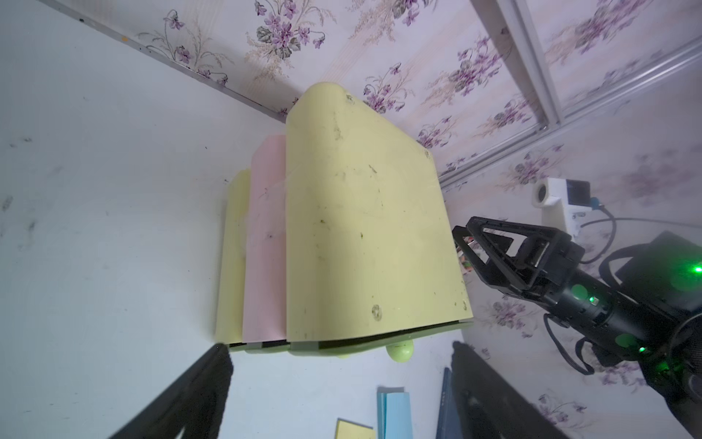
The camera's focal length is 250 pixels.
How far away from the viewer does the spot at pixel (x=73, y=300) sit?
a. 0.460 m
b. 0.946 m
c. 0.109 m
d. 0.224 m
d.
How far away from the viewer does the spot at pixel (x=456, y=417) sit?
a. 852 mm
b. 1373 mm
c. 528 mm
c.
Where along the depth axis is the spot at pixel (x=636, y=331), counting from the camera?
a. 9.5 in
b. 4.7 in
a.
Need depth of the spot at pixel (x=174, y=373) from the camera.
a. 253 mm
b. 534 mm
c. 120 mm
a.
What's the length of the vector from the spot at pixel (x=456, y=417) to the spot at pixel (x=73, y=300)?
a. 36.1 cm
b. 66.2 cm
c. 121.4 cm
b.
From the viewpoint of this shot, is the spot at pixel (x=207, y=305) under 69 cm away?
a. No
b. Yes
b.
